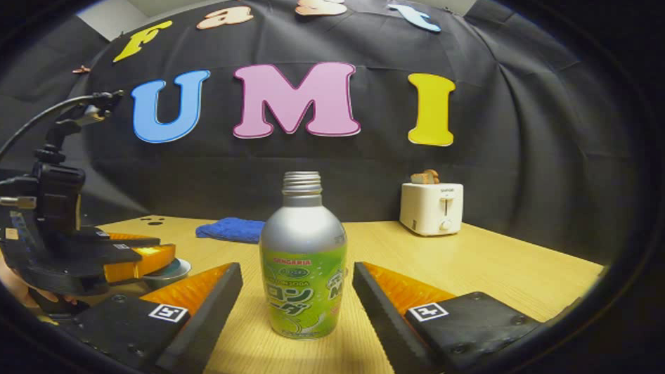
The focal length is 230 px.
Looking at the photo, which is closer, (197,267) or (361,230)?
(197,267)

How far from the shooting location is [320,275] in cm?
14.7

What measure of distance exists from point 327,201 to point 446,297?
0.58m

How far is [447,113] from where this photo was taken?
621mm

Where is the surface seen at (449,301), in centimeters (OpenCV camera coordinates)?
(6.1, 6.3, 8.6)

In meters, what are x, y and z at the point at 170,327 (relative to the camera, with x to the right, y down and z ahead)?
(-0.061, 0.065, 0.054)

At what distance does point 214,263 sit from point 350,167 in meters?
0.46

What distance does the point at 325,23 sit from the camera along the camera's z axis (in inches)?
21.72

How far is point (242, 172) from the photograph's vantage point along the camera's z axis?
617mm

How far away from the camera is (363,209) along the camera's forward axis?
27.00 inches

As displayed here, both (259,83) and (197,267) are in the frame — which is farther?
(259,83)

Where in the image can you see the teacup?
[171, 271]

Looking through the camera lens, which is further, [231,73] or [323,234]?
[231,73]

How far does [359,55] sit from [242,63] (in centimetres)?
36.0

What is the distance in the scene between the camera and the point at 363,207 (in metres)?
0.68

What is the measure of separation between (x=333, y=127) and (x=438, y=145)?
13.39 inches

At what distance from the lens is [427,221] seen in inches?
20.15

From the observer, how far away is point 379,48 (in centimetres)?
57.7
